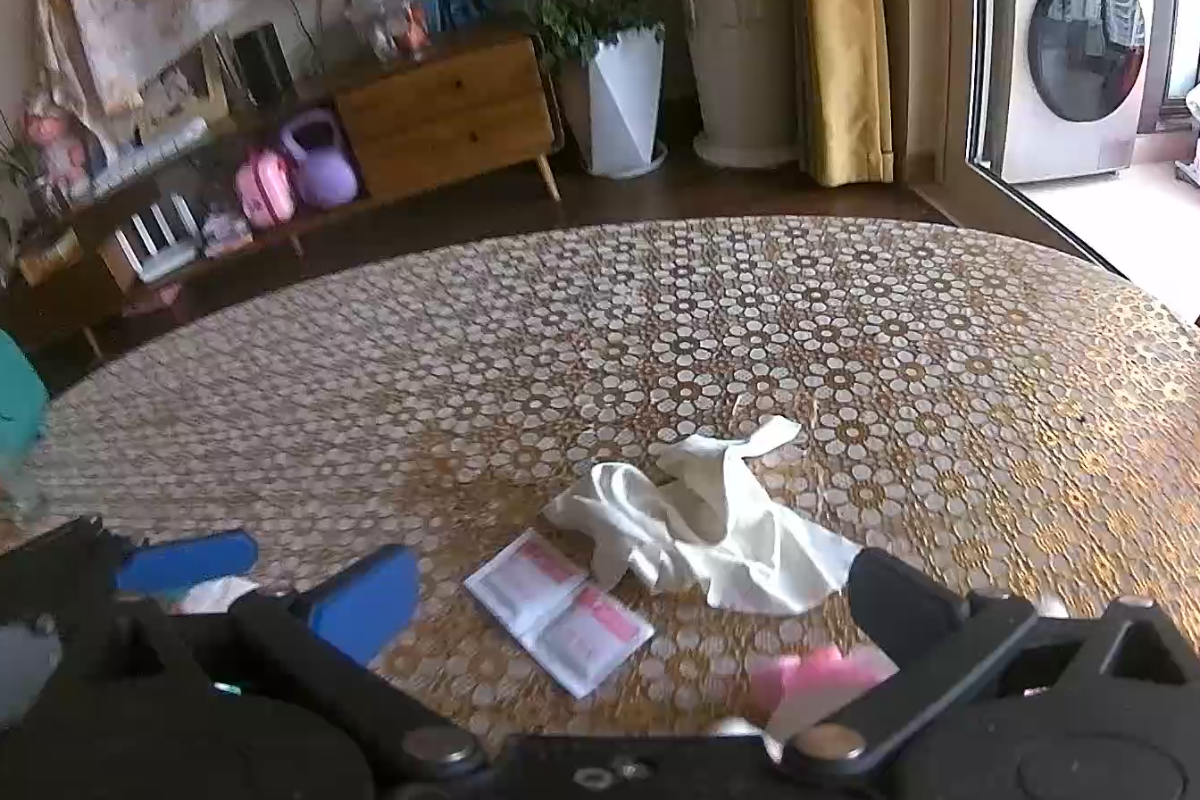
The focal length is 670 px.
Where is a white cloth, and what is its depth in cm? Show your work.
Position in the image: (712, 531)
Opposite edges: (676, 444), (724, 608)
Apparent span = √((724 − 676)² + (608 − 444)²) = 171 px
True span ≈ 8.6 cm
Distance from the camera = focal length × true span ÷ apparent span = 670 × 8.6 ÷ 171 = 33.7 cm
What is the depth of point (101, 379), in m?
0.569
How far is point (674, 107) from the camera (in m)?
1.697
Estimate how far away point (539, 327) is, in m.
0.484
